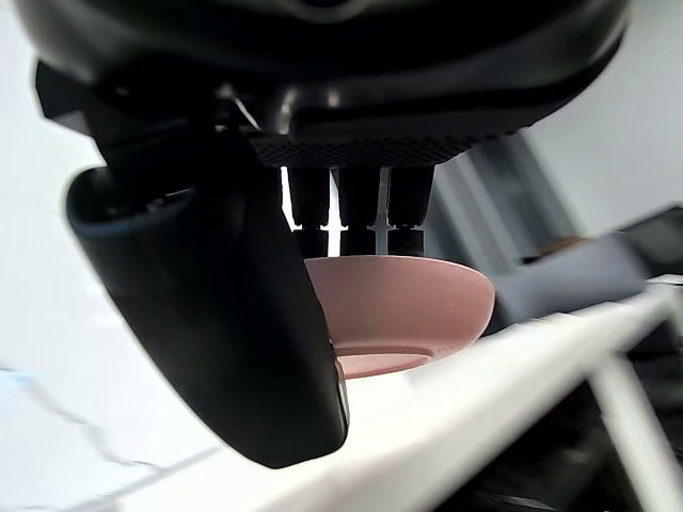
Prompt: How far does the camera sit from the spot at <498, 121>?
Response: 2.2 in

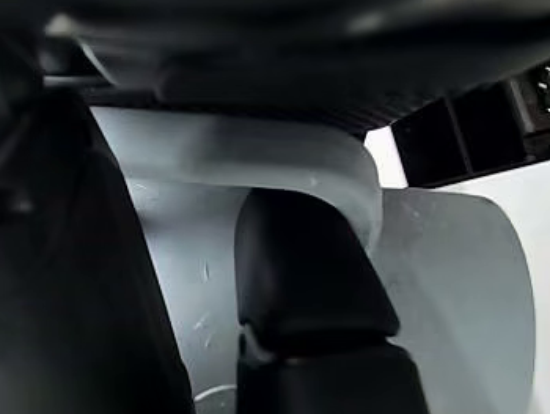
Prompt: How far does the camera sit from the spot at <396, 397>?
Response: 2.4 in

